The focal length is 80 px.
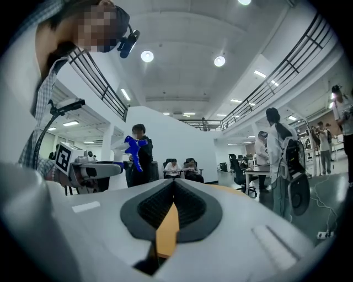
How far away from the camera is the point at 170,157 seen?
2.759 meters

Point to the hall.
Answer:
[276,159]

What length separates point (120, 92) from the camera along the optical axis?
157.13 inches

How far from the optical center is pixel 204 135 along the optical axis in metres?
3.241

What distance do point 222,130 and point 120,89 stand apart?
21.088 ft

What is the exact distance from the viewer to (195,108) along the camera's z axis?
6.202 metres

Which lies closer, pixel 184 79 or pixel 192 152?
pixel 192 152

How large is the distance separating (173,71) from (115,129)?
3720mm

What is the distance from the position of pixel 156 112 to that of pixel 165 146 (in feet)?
4.904

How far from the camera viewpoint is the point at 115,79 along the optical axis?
2.442 metres

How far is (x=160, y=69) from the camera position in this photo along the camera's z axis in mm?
3236

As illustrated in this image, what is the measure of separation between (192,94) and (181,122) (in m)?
2.864

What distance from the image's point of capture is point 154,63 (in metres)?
2.928

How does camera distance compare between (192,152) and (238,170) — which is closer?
(238,170)

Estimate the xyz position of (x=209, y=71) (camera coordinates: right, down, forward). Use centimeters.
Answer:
(161.0, -342.4, 333.5)

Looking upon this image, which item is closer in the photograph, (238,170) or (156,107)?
(238,170)

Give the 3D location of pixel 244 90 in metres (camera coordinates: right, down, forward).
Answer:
(3.954, -2.853, 3.631)

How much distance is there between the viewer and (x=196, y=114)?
6833mm
